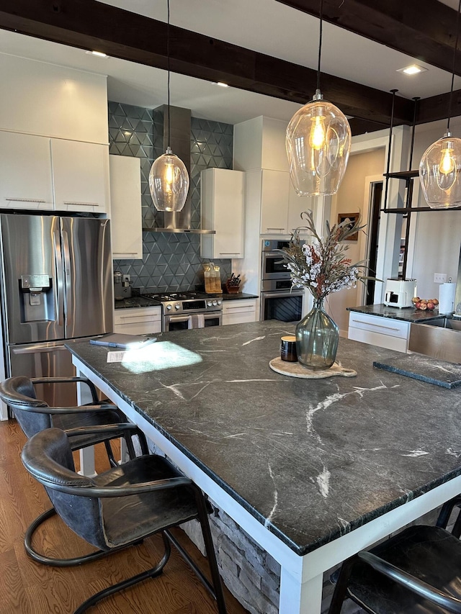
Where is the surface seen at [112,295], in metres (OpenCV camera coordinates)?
(-1.07, -0.10, 3.78)

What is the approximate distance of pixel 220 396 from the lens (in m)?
1.71

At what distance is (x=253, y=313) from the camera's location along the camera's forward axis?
4859mm

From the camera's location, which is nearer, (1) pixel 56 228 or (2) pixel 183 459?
(2) pixel 183 459

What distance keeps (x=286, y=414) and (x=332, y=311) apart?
17.3 ft

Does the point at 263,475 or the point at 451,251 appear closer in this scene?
the point at 263,475

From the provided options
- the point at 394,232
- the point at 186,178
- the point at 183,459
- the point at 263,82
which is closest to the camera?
the point at 183,459

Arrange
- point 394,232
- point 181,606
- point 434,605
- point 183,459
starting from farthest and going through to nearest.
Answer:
point 394,232, point 181,606, point 183,459, point 434,605

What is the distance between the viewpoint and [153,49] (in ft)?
8.84

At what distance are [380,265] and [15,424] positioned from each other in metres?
3.92

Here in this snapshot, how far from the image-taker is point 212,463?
3.85 feet

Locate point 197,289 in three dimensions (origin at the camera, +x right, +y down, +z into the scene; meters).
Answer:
(-0.40, -0.21, 5.04)

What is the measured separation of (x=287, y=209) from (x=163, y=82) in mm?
1962

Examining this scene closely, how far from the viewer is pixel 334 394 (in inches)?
68.6

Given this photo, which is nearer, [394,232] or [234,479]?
[234,479]

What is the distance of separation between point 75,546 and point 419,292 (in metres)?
4.71

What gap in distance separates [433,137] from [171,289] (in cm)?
358

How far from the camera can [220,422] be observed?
1.46 m

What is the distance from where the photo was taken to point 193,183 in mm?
4809

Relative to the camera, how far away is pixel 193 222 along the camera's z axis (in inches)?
193

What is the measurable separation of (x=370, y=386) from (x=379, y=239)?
10.6 ft

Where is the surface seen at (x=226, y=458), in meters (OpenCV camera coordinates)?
(-0.01, 0.44, 1.20)

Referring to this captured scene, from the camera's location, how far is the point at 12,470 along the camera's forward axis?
2.79 meters
